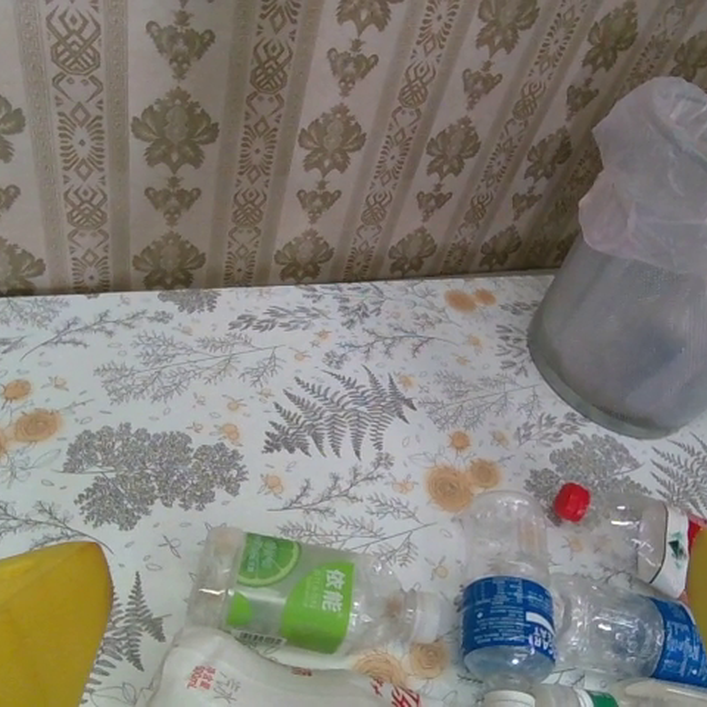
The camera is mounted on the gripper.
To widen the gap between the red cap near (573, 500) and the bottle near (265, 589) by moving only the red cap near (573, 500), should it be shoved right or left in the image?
Right.
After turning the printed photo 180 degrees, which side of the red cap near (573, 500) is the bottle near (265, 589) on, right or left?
Right.
